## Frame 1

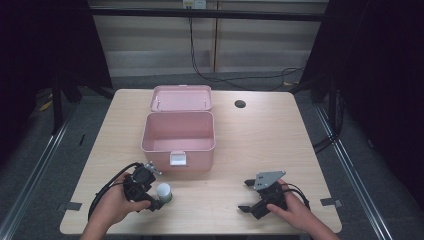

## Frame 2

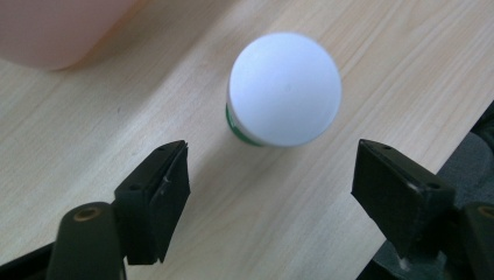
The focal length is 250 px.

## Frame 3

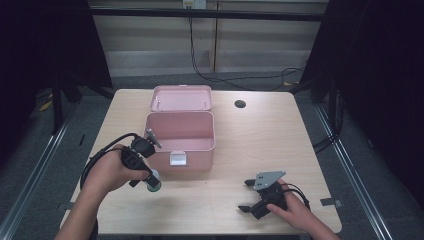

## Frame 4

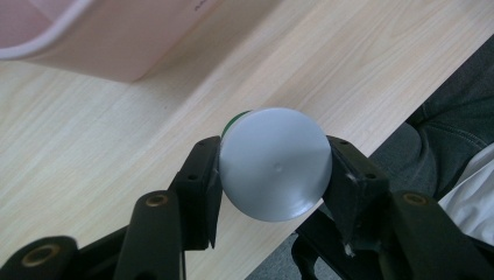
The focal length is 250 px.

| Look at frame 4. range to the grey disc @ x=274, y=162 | 8.1 cm |
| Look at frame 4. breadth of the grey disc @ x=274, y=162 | 3.8 cm |
